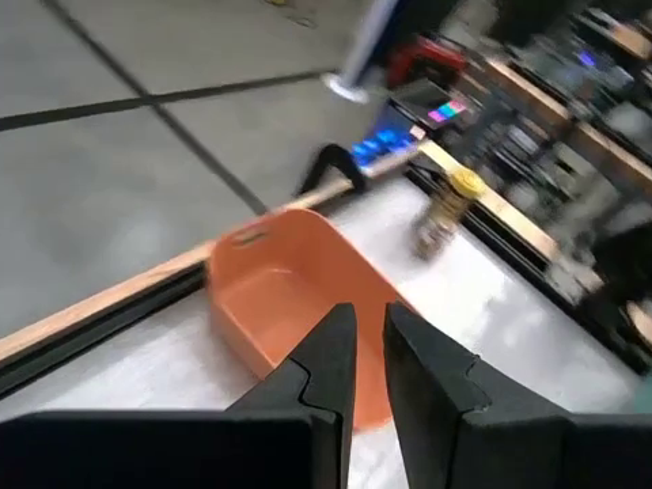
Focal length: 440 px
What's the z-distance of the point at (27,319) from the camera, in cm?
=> 118.0 cm.
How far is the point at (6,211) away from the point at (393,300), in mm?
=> 1430 mm.
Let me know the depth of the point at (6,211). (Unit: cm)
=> 137.3 cm.
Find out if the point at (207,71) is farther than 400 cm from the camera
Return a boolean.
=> False
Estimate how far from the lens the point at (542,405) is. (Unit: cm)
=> 5.9 cm.
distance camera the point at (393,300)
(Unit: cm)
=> 42.7 cm.
